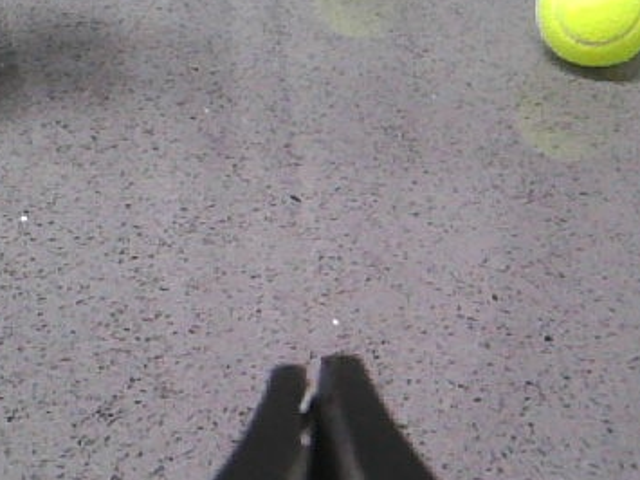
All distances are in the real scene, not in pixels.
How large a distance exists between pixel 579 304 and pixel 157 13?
0.299 meters

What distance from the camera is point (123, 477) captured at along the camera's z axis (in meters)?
0.294

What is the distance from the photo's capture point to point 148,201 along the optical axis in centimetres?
39.4

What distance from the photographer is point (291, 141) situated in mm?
433

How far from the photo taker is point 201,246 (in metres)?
0.375

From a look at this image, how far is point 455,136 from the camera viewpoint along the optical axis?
443 mm

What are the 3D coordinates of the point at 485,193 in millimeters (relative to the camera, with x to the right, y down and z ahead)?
(77, -21, 411)

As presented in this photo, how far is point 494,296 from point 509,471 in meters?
0.080

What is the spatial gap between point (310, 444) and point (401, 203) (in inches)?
12.39

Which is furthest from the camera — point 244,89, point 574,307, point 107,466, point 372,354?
point 244,89

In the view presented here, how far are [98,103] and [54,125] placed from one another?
0.027m

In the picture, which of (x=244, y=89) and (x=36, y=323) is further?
(x=244, y=89)

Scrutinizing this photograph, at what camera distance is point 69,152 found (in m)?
0.415

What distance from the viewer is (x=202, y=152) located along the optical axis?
16.58 inches

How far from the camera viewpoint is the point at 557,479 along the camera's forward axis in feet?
0.997

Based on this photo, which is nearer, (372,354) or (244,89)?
(372,354)

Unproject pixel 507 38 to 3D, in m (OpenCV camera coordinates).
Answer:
(0.110, -0.118, 0.517)

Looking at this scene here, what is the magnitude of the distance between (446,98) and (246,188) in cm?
13.0

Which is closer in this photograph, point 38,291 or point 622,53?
point 38,291

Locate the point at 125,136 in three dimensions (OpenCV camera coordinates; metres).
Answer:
(-0.094, -0.050, 0.427)

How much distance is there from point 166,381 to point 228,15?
27.0cm

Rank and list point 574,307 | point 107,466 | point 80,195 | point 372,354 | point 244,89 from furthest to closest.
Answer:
1. point 244,89
2. point 80,195
3. point 574,307
4. point 372,354
5. point 107,466

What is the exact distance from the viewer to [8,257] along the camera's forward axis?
364mm
